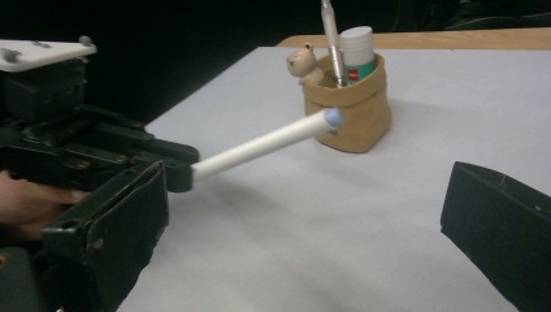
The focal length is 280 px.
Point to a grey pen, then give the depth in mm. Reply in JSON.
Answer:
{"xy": [332, 39], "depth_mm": 278}

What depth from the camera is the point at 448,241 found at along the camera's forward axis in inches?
7.43

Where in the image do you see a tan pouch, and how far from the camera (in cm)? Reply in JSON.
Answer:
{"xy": [354, 113], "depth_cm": 24.9}

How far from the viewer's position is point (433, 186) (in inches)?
8.81

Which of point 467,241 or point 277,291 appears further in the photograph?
point 277,291

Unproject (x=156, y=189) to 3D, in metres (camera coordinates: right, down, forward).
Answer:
(-0.034, 0.010, 0.080)

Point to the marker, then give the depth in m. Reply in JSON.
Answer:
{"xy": [260, 146], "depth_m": 0.177}

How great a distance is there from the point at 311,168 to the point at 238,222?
0.090 m

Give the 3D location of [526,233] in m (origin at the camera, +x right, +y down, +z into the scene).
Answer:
(0.057, 0.017, 0.063)

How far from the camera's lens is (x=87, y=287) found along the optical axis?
0.056 meters

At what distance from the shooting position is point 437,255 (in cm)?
18.5

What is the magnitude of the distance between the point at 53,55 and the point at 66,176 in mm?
78

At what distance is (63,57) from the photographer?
182mm

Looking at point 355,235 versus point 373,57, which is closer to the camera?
point 355,235

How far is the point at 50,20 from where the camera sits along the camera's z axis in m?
0.748

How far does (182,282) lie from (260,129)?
0.208 m

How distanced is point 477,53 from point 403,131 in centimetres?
15.8

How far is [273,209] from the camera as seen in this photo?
264 millimetres

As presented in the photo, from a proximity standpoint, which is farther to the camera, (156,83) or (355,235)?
(156,83)

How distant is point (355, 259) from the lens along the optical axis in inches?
7.94
